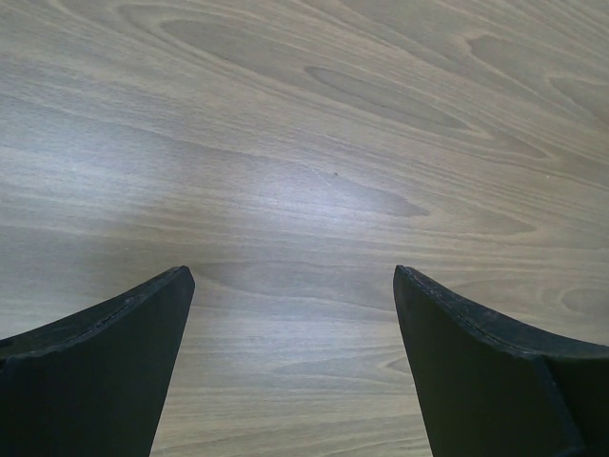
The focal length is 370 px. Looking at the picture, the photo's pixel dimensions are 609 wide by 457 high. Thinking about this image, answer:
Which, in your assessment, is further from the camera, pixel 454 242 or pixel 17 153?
pixel 454 242

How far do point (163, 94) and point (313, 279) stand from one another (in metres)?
0.158

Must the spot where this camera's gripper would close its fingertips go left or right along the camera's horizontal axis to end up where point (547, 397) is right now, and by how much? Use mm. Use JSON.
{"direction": "right", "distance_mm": 43}

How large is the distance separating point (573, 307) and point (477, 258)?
6.11 inches

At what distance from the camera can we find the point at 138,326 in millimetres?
104

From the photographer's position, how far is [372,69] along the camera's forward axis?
0.922 feet

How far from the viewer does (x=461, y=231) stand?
326mm

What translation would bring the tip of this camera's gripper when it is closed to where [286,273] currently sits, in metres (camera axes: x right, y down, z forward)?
(-0.009, 0.012, 0.115)

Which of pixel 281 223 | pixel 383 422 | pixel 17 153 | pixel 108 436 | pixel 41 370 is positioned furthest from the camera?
pixel 383 422

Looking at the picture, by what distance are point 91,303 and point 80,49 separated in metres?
0.146

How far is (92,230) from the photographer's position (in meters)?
0.216

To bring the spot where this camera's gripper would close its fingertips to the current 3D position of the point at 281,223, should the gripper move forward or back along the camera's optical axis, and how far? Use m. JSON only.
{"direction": "forward", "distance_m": 0.111}

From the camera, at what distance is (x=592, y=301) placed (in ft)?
1.338

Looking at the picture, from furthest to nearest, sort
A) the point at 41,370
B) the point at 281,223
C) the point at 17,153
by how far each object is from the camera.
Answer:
1. the point at 281,223
2. the point at 17,153
3. the point at 41,370

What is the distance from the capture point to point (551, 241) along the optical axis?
1.227 feet

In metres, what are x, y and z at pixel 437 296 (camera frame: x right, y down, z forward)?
(0.038, 0.018, 0.108)

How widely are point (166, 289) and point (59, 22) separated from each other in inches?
7.08

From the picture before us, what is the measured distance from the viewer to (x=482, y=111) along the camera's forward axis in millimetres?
327

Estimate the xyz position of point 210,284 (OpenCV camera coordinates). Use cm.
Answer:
(-6.3, 3.3, 24.5)

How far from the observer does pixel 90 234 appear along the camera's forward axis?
0.216 meters

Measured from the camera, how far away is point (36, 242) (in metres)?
0.206

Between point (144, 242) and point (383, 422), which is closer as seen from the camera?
point (144, 242)

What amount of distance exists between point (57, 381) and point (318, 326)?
0.218 meters

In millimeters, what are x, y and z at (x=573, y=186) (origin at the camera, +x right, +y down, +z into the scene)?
(276, -49, 382)

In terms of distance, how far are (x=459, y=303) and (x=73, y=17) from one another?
24.5cm

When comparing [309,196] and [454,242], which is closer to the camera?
[309,196]

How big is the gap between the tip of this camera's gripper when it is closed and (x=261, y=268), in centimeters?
11.1
